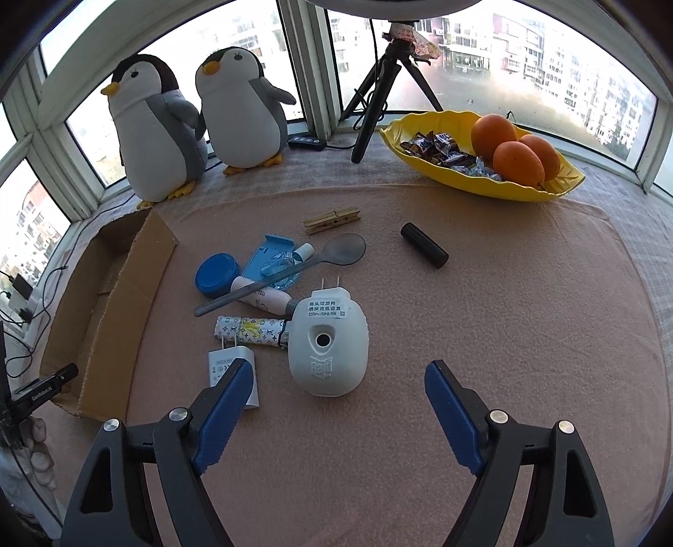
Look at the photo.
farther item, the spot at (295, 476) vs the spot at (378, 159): the spot at (378, 159)
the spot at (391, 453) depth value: 152 mm
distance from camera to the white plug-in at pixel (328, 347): 154 mm
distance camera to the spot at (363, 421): 167 mm
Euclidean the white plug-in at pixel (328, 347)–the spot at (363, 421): 64 mm
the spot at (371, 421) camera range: 166 mm
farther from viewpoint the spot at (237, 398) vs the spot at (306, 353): the spot at (306, 353)
